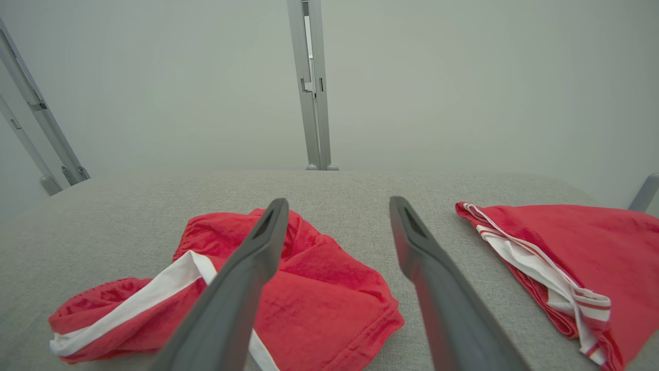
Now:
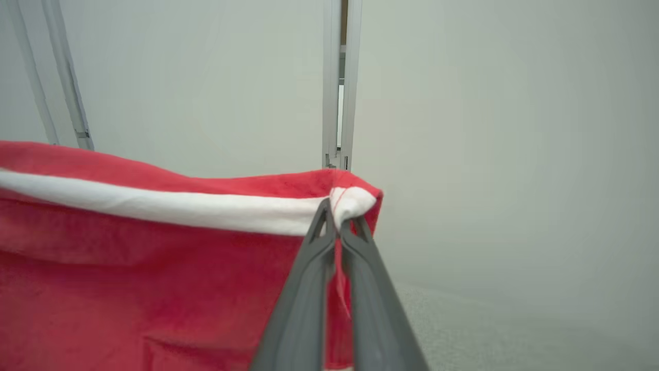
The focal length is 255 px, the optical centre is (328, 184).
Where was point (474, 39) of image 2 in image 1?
out of view
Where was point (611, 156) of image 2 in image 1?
[563, 31]
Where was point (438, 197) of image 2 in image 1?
[418, 94]
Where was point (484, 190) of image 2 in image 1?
[458, 81]
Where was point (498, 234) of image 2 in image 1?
[472, 119]
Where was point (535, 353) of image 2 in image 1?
[505, 184]
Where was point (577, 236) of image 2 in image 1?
[537, 110]
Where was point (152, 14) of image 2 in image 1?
out of view
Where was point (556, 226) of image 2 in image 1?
[519, 103]
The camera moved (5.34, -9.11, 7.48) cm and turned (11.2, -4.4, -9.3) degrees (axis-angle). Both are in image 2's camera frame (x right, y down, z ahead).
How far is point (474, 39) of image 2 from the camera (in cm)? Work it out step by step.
Match in image 1: out of view, so can't triangulate
Depth ≈ 45.1 cm
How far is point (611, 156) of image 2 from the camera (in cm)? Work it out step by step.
Match in image 1: (563, 31)
Lens distortion: too large to triangulate
Depth ≈ 47.8 cm
